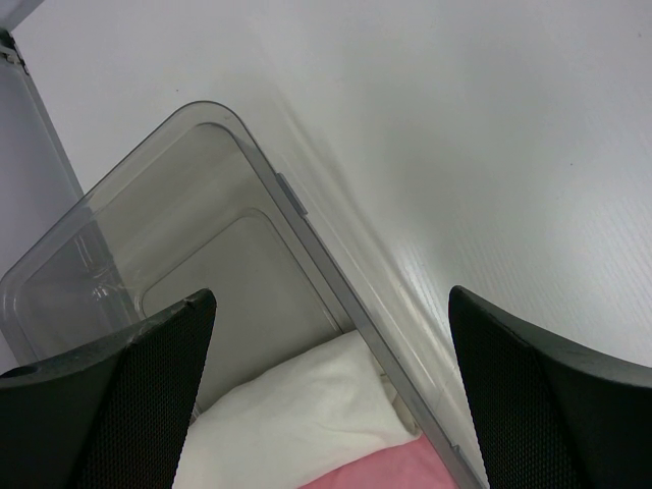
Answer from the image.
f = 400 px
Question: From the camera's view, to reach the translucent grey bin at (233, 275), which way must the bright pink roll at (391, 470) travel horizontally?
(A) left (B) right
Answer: (A)

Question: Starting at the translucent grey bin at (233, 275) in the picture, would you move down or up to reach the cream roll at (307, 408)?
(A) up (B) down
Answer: (B)

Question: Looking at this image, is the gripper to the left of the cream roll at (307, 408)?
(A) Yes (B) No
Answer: (B)

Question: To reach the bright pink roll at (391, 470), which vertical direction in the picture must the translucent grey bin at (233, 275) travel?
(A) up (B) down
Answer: (B)

